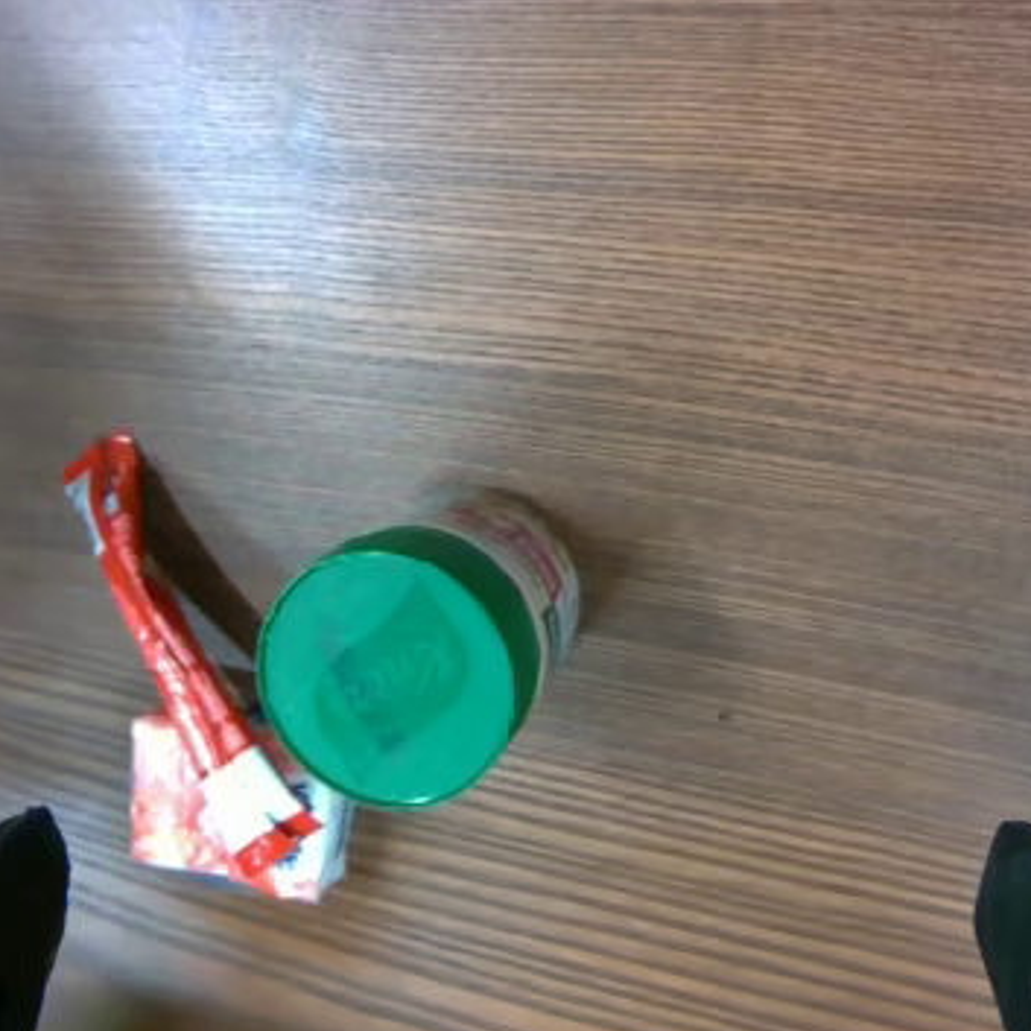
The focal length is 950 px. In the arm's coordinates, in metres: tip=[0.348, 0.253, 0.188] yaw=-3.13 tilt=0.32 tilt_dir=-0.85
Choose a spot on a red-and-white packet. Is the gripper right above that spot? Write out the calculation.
Red-and-white packet: at (255, 816)
Going straight down, the gripper lands at: (667, 512)
Gap right in the picture ≈ -0.122 m
Gap up in the picture ≈ -0.096 m
Picture right, in the arm's axes = (cos(yaw), sin(yaw)) = (cos(-3.13), sin(-3.13)) = (-1.000, -0.012)
Picture up, in the arm's axes = (-sin(yaw), cos(yaw)) = (0.012, -1.000)
Move = gap right · picture right + gap up · picture up = -0.122 · (-1.000, -0.012) + (-0.096) · (0.012, -1.000) = (0.121, 0.097) m
Target = tip + move = (0.348, 0.253) + (0.121, 0.097) = (0.469, 0.350) m
Length of the move = √(0.121² + 0.097²) = 0.155 m
Lined up (within 0.02 m)? 0.155 ≥ 0.02, so no
